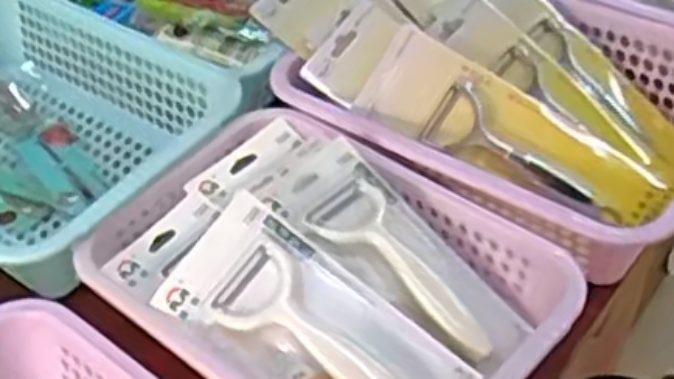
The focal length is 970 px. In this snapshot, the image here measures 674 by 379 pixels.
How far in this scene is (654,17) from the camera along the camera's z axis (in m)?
0.820

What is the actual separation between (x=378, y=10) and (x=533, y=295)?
10.84 inches

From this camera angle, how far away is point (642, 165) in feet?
2.535

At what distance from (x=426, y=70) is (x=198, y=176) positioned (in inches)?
7.69

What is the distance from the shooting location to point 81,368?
602mm

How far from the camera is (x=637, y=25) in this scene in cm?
81.8

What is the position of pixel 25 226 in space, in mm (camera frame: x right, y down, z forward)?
(-255, 30, 776)

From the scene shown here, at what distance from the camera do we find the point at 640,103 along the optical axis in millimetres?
817

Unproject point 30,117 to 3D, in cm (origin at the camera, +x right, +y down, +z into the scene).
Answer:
(-28.0, -6.6, 86.9)

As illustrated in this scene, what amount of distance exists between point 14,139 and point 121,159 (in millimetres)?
101

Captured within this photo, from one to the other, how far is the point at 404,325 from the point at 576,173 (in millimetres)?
202

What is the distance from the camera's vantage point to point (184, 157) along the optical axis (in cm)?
74.4

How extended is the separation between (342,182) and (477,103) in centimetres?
12.8

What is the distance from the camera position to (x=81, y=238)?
67.2 centimetres

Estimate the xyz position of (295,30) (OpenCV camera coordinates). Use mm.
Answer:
(-35, -133, 804)

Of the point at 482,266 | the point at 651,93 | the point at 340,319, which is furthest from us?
the point at 651,93

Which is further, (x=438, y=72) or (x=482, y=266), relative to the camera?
(x=438, y=72)

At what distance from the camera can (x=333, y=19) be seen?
0.828 m

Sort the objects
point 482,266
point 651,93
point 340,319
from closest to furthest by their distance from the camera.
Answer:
1. point 340,319
2. point 482,266
3. point 651,93

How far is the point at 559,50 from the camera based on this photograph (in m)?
0.797

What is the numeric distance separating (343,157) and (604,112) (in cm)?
23.2

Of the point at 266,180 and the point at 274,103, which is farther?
the point at 274,103
